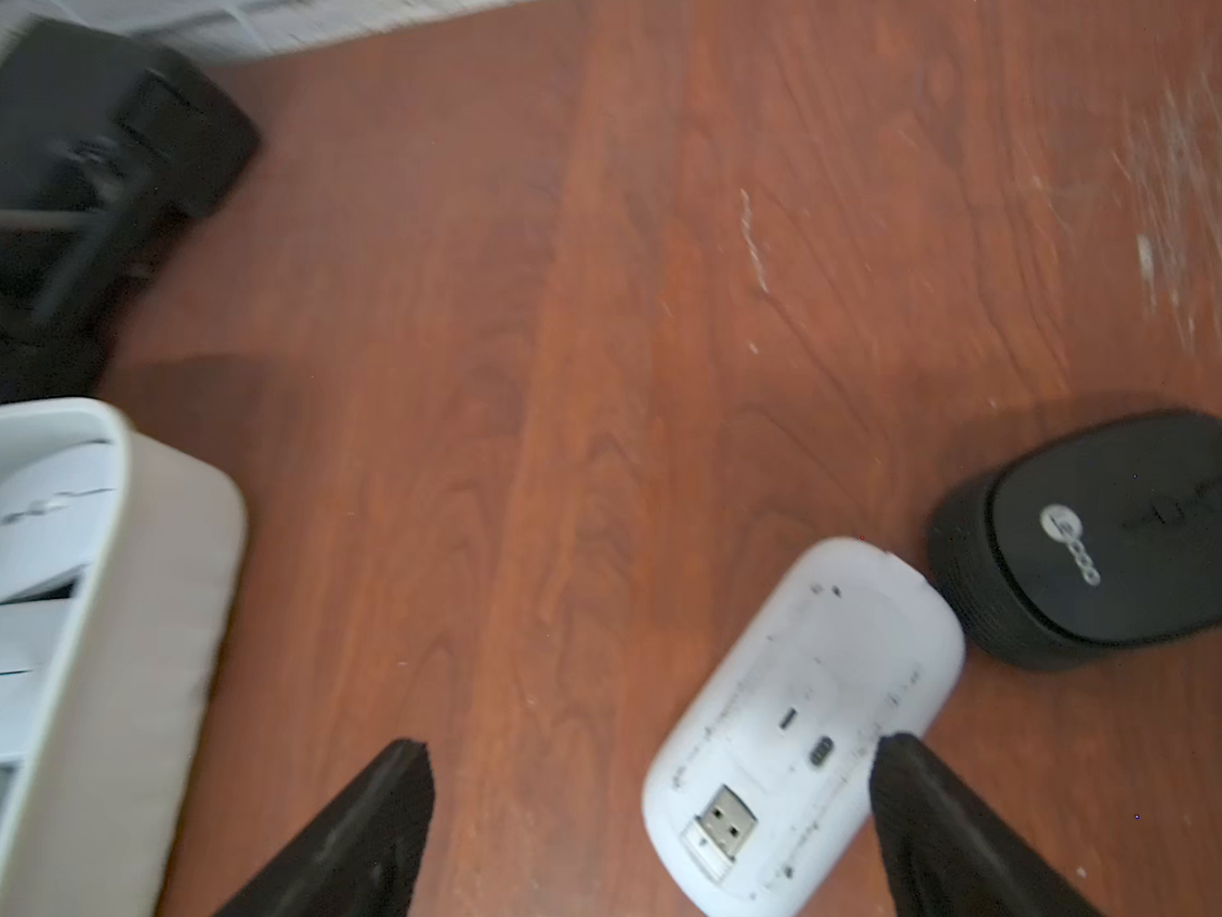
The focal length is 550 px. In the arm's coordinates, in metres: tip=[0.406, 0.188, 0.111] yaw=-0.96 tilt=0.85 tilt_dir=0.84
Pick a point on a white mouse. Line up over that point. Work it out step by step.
White mouse: pixel (805, 741)
Where the gripper would land: (719, 733)
Gap right in the image ≈ 0.025 m
Gap up in the image ≈ -0.001 m
Image right, in the arm's axes = (cos(yaw), sin(yaw)) = (cos(-0.96), sin(-0.96)) = (0.574, -0.819)
Image up, in the arm's axes = (-sin(yaw), cos(yaw)) = (0.819, 0.574)
Move = gap right × image right + gap up × image up = 0.025 × (0.574, -0.819) + (-0.001) × (0.819, 0.574) = (0.014, -0.021) m
Target = tip + move = (0.406, 0.188) + (0.014, -0.021) = (0.420, 0.167) m
Distance to move = √(0.014² + (-0.021)²) = 0.025 m
Already lined up (within 0.02 m)? 0.025 ≥ 0.02, so no
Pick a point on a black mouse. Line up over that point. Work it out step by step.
Black mouse: pixel (1119, 536)
Where the gripper would land: (719, 733)
Gap right in the image ≈ 0.114 m
Gap up in the image ≈ 0.050 m
Image right, in the arm's axes = (cos(yaw), sin(yaw)) = (cos(-0.96), sin(-0.96)) = (0.574, -0.819)
Image up, in the arm's axes = (-sin(yaw), cos(yaw)) = (0.819, 0.574)
Move = gap right × image right + gap up × image up = 0.114 × (0.574, -0.819) + 0.050 × (0.819, 0.574) = (0.106, -0.065) m
Target = tip + move = (0.406, 0.188) + (0.106, -0.065) = (0.512, 0.123) m
Distance to move = √(0.106² + (-0.065)²) = 0.124 m
Already lined up (within 0.02 m)? 0.124 ≥ 0.02, so no
